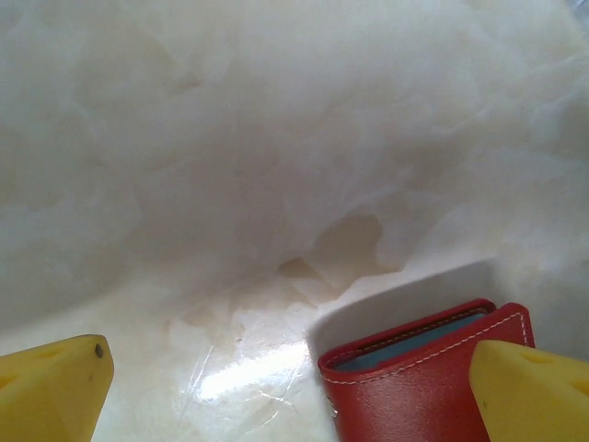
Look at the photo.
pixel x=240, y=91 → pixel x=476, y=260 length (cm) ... 10.7
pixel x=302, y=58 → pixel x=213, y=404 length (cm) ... 12.3
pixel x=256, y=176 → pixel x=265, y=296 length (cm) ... 4.2
